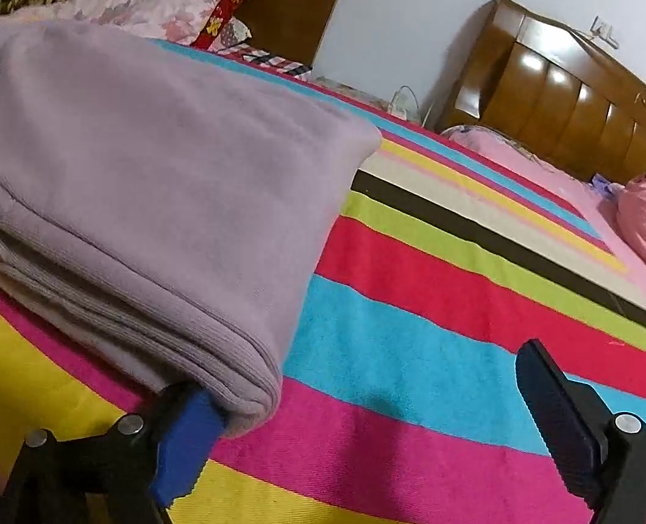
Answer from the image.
> How far is it from the surface at <589, 108> over to the surface at <386, 343>? (Unit: inches) Leave out the unit.
64.1
> For this image, determine the depth of the surface at <311, 8>. (Unit: inches) Leave out the unit.
52.2
> What's the range from the camera to the surface at <145, 22>? (Unit: inches) Leave out the unit.
36.2
> How far is the surface at <589, 108> from me, looking through this camera? (Unit: inches) Leave out the unit.
46.5
> Say how far the surface at <145, 22> is from the surface at <451, 207>. (Unit: inches) Leave out the unit.
45.9
> how far is it the surface at <441, 287> to the surface at <206, 326>
(Unit: inches) Leave out the unit.
5.9
> 30 inches: is the surface at <451, 207> farther than that from the camera? (Y/N)
N
> From where this photo was taken, how far away is the surface at <441, 287>? (Unit: inches) Leave out the unit.
8.1
